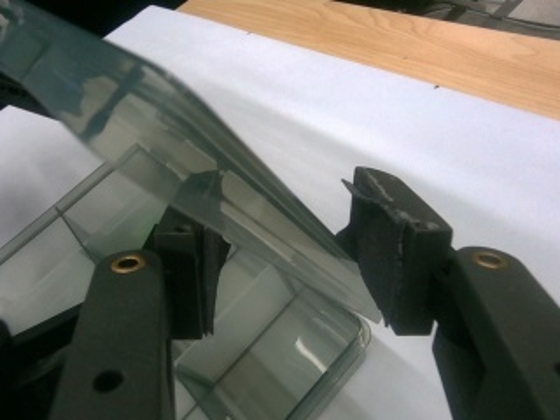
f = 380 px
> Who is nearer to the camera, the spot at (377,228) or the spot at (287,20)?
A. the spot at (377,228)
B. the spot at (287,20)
A
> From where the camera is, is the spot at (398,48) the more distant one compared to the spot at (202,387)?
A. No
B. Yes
B
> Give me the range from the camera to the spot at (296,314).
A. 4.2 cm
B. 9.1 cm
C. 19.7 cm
C
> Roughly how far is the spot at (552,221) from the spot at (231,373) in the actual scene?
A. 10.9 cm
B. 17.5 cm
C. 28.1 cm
B
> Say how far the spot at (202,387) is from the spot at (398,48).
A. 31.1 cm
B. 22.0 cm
A
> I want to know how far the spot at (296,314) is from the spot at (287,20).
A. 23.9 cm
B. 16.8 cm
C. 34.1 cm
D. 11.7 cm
C
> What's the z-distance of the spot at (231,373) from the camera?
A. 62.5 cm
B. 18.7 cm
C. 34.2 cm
B
